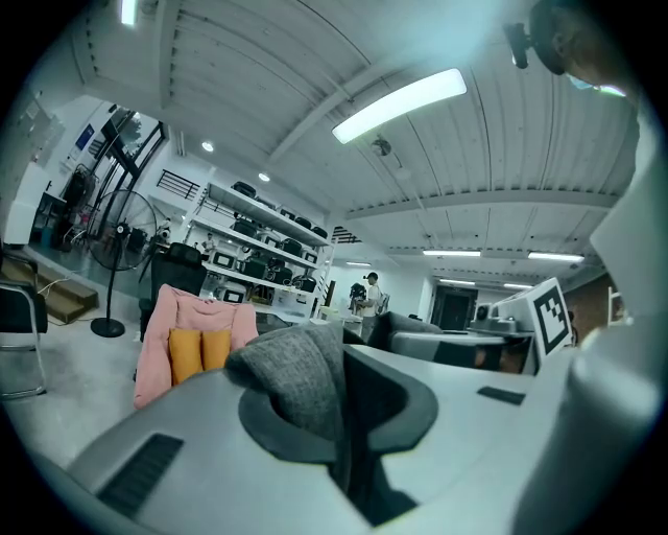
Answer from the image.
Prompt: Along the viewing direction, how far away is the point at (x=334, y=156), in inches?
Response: 77.8 inches

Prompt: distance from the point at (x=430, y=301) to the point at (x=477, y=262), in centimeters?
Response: 211.1 centimeters

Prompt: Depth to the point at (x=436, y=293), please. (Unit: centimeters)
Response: 546.1 centimeters

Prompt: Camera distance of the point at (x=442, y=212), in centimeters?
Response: 239.4 centimeters

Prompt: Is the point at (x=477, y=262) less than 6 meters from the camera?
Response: yep

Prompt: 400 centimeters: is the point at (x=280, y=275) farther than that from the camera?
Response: nope

